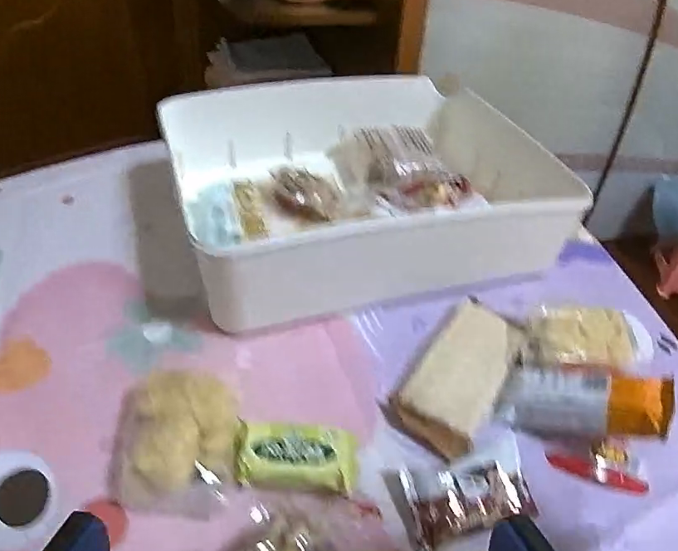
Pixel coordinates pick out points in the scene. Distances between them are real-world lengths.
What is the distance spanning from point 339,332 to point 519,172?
24.8 cm

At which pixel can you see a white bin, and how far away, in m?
(380,271), 0.352 m

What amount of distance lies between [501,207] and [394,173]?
5.27 inches

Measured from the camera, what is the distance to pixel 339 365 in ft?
1.120

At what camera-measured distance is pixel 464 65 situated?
3.488 feet

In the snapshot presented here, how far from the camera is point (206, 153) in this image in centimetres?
49.5

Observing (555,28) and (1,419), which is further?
(555,28)

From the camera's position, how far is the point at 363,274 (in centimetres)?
34.7

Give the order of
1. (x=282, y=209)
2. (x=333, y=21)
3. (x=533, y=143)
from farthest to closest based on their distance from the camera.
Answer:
(x=333, y=21), (x=533, y=143), (x=282, y=209)

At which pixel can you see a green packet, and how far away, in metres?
(297, 458), 0.263 metres

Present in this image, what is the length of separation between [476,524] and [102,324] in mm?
294

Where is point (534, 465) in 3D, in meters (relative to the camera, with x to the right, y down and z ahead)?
(0.128, 0.116, 0.295)

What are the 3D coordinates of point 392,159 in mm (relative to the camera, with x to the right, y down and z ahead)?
(50, -109, 470)

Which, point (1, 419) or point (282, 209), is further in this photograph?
point (282, 209)

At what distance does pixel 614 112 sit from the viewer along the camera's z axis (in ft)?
4.257

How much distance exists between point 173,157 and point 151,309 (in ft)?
0.382

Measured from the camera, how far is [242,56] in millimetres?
1287

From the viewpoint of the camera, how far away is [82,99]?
137.2 cm

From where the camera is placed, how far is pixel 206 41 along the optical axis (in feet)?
4.578
